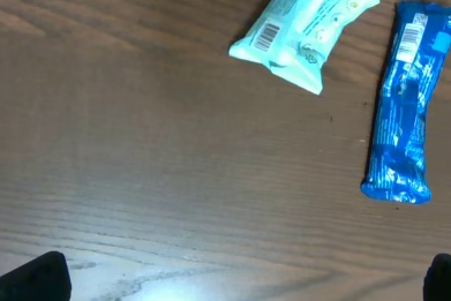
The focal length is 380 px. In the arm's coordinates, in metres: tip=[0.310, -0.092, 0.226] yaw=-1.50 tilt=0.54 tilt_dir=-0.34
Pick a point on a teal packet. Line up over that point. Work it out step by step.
Teal packet: pixel (320, 1)
Spot straight below the gripper: (180, 188)
Offset right in the image ≈ 0.111 m
Offset up in the image ≈ 0.161 m
Image right, in the arm's axes = (cos(yaw), sin(yaw)) = (cos(-1.50), sin(-1.50)) = (0.071, -0.997)
Image up, in the arm's axes = (-sin(yaw), cos(yaw)) = (0.997, 0.071)
Move = offset right · image right + offset up · image up = 0.111 · (0.071, -0.997) + 0.161 · (0.997, 0.071) = (0.168, -0.099) m
New position = tip + move = (0.310, -0.092) + (0.168, -0.099) = (0.478, -0.191) m
Length of the move = √(0.168² + (-0.099)²) = 0.195 m
Lined up to begin with (within 0.02 m)? 0.195 ≥ 0.02, so no
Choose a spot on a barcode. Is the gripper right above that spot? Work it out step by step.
Barcode: pixel (267, 37)
Spot straight below the gripper: (180, 188)
Offset right in the image ≈ 0.066 m
Offset up in the image ≈ 0.128 m
Image right, in the arm's axes = (cos(yaw), sin(yaw)) = (cos(-1.50), sin(-1.50)) = (0.071, -0.997)
Image up, in the arm's axes = (-sin(yaw), cos(yaw)) = (0.997, 0.071)
Move = offset right · image right + offset up · image up = 0.066 · (0.071, -0.997) + 0.128 · (0.997, 0.071) = (0.132, -0.057) m
New position = tip + move = (0.310, -0.092) + (0.132, -0.057) = (0.442, -0.149) m
Length of the move = √(0.132² + (-0.057)²) = 0.144 m
Lined up (within 0.02 m)? 0.144 ≥ 0.02, so no
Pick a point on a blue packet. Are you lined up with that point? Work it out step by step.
Blue packet: pixel (428, 21)
Spot straight below the gripper: (180, 188)
Offset right in the image ≈ 0.220 m
Offset up in the image ≈ 0.155 m
Image right, in the arm's axes = (cos(yaw), sin(yaw)) = (cos(-1.50), sin(-1.50)) = (0.071, -0.997)
Image up, in the arm's axes = (-sin(yaw), cos(yaw)) = (0.997, 0.071)
Move = offset right · image right + offset up · image up = 0.220 · (0.071, -0.997) + 0.155 · (0.997, 0.071) = (0.170, -0.208) m
New position = tip + move = (0.310, -0.092) + (0.170, -0.208) = (0.480, -0.300) m
Length of the move = √(0.170² + (-0.208)²) = 0.269 m
Lined up (within 0.02 m)? 0.269 ≥ 0.02, so no
